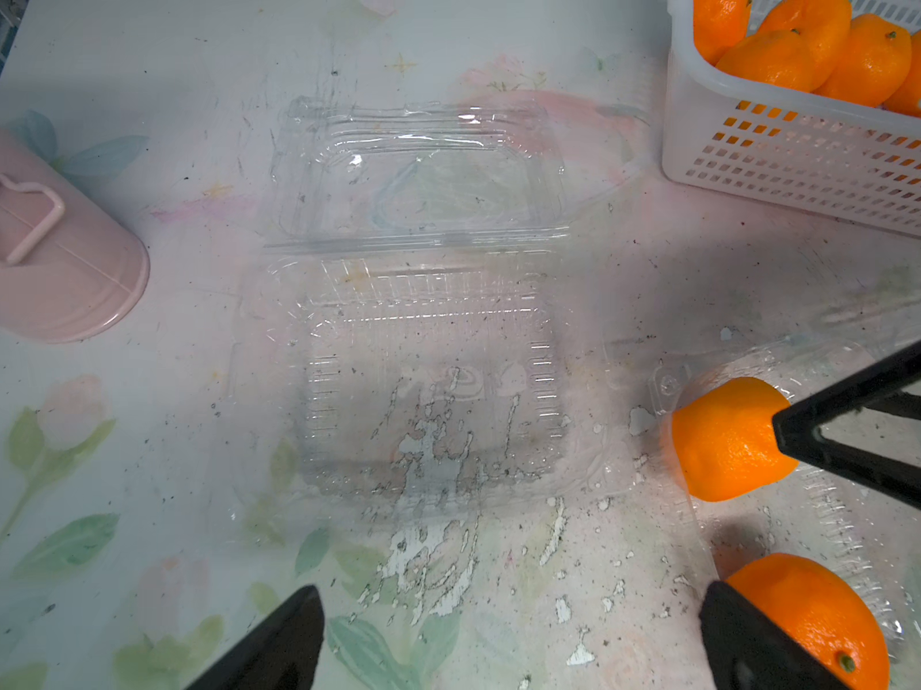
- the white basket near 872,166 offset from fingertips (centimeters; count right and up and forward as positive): (+26.1, +8.4, +25.1)
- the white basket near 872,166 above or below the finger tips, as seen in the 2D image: above
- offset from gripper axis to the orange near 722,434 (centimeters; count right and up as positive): (+11.3, -3.6)
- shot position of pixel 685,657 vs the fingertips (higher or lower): lower
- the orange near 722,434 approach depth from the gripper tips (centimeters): 10.8
